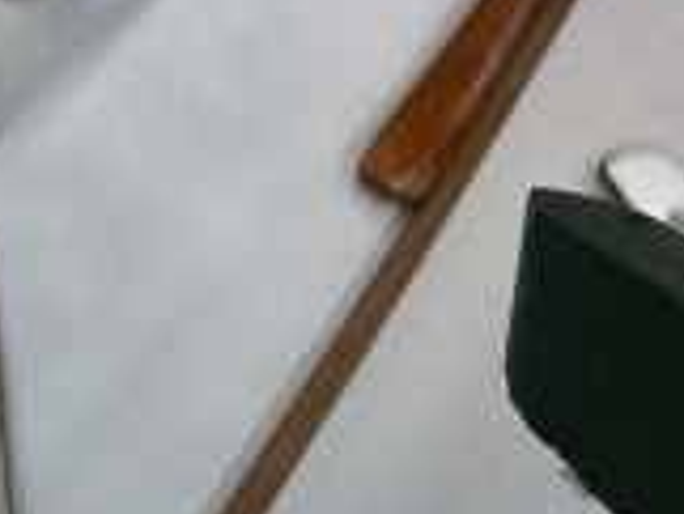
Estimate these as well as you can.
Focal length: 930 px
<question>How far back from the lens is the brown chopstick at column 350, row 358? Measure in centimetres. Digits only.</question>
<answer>20.1</answer>
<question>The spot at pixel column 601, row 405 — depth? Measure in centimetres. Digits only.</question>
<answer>9.5</answer>
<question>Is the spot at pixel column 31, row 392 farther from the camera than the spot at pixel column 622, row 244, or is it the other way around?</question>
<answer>spot at pixel column 31, row 392</answer>
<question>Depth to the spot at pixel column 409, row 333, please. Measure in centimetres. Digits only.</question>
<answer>20.6</answer>
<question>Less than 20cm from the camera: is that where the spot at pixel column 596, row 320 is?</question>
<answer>Yep.</answer>
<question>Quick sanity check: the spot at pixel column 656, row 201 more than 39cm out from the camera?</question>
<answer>Nope.</answer>
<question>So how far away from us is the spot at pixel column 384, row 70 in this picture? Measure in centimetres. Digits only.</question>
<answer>21.8</answer>
